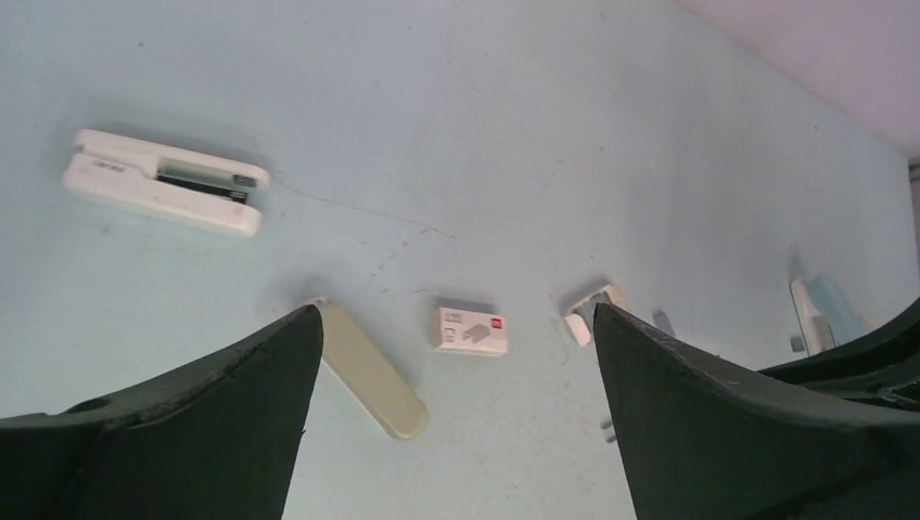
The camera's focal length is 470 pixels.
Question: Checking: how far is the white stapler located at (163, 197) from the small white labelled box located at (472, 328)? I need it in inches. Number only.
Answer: 8.5

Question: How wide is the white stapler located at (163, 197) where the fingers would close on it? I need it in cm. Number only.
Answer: 4.4

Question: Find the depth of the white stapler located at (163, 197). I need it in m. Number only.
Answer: 0.274

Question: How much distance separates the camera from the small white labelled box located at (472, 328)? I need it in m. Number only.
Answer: 0.345

